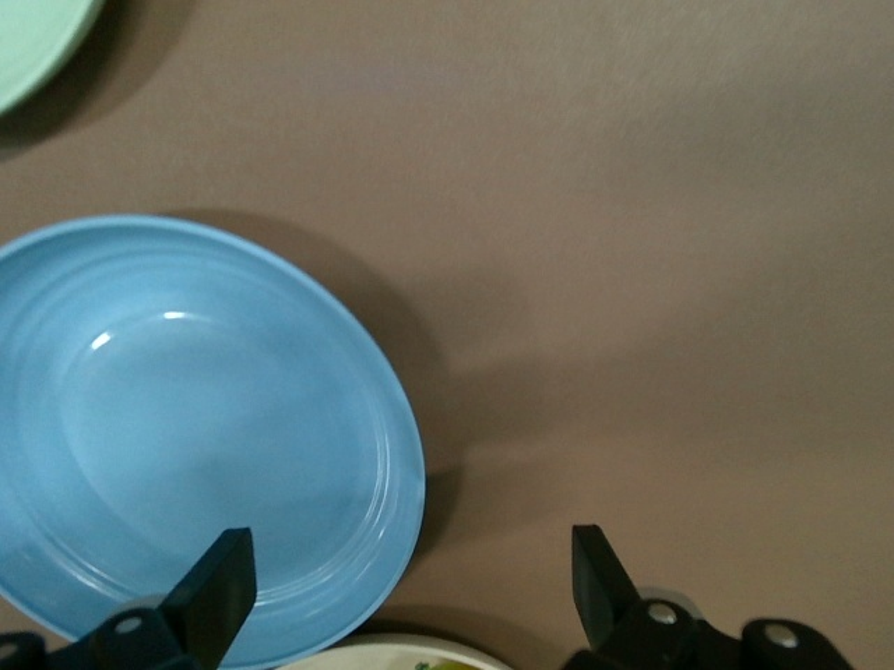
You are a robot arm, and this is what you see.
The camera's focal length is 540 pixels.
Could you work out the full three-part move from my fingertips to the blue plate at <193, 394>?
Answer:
left 9.0 centimetres, up 3.2 centimetres, forward 5.2 centimetres
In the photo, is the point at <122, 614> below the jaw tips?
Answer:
yes
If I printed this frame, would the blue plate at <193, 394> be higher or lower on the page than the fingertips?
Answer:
higher
